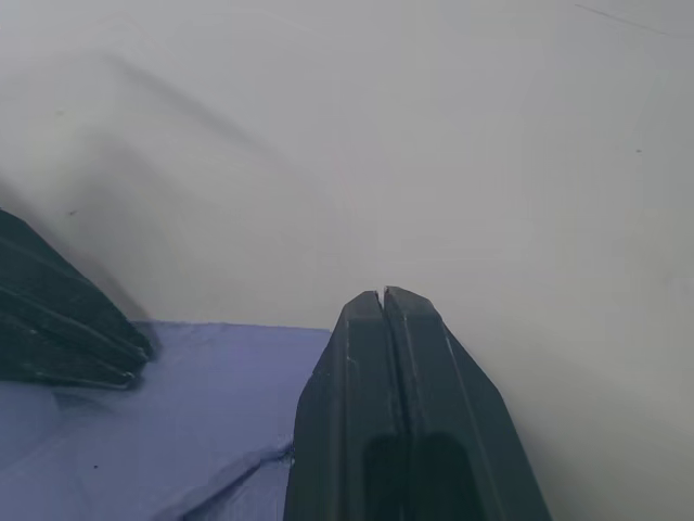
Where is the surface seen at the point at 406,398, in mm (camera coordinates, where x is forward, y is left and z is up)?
(63, -9, -21)

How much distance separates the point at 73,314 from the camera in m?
0.09

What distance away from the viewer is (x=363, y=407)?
0.199ft

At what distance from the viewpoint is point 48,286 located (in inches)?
3.40

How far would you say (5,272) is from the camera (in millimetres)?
83

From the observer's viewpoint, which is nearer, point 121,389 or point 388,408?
point 388,408

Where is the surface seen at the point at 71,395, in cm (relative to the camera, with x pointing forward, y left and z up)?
(9.7, 6.4, -3.2)

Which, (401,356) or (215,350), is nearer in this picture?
(401,356)

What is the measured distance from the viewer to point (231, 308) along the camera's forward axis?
0.362 ft

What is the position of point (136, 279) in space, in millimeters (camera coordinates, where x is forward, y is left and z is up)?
(117, 59, -6)

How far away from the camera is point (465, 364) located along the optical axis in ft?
0.22

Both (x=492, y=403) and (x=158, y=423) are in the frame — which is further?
(x=158, y=423)

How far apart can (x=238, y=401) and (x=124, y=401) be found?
1.09 inches

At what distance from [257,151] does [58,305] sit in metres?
0.09

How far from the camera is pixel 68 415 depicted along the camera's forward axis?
9.6 centimetres

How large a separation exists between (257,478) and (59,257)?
0.06m

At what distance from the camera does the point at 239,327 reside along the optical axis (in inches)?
4.13

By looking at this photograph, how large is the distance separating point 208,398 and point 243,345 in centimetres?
1.4

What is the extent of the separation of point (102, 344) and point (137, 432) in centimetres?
2.1

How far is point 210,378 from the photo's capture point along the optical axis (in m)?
0.09

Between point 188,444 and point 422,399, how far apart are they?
0.06m
